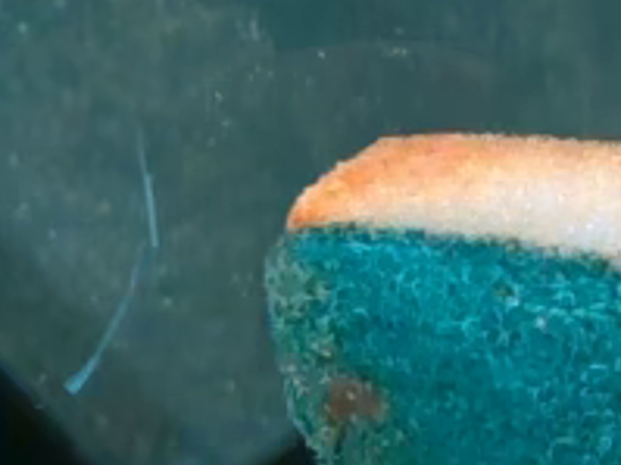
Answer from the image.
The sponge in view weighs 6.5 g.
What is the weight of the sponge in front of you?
The sponge weighs 6.5 g.
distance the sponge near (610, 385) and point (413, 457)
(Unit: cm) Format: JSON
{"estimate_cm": 1.6}
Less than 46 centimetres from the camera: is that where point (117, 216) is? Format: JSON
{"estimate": true}
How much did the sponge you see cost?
I can't tell what the sponge cost from the photo.
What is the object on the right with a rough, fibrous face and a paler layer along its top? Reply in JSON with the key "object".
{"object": "scouring sponge"}
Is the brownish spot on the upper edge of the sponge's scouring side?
No, the brownish spot is on the lower left part of the scouring side.
